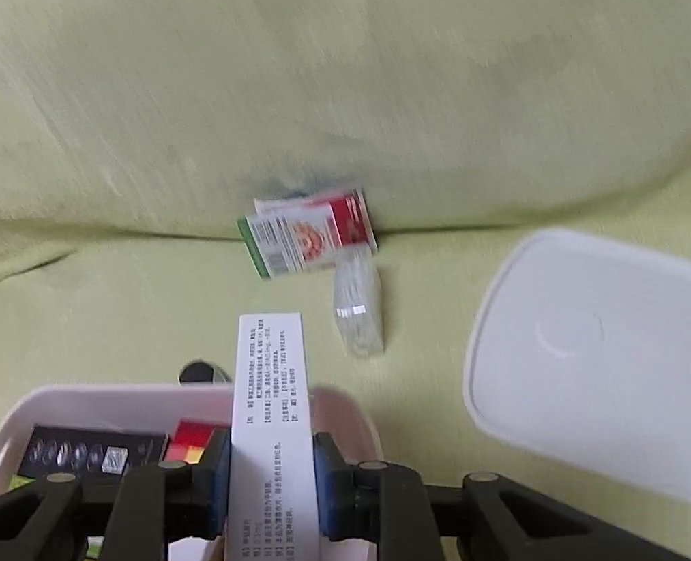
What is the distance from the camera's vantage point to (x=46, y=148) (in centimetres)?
53.0

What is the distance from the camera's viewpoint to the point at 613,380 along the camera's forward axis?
1.140 feet

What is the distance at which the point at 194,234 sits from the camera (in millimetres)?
604

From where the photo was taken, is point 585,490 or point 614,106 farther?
point 614,106

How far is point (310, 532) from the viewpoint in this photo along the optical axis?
10.1 cm

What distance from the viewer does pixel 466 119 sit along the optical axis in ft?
1.333

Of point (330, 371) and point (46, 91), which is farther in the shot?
point (46, 91)

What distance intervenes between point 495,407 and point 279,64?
322 mm

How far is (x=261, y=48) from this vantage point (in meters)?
0.395

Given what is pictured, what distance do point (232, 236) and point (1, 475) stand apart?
0.368 metres

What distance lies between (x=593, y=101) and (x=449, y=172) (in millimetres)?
147

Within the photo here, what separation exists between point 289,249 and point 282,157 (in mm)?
91

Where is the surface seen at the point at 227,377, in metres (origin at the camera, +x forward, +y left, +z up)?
(0.435, 0.103, -0.086)

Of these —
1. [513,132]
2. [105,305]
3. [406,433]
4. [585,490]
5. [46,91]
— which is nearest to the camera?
[585,490]

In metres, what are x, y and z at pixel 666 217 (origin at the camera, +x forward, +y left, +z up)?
(0.437, -0.325, 0.068)

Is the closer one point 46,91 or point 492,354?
point 492,354

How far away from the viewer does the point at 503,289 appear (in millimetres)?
437

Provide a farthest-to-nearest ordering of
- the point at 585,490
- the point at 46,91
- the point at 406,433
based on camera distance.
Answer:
1. the point at 46,91
2. the point at 406,433
3. the point at 585,490

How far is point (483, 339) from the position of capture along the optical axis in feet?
1.330

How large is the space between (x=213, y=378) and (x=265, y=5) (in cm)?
31.6

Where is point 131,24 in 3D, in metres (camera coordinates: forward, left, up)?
(0.394, 0.184, 0.239)

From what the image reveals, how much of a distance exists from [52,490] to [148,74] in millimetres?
444

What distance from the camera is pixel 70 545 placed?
0.223 feet
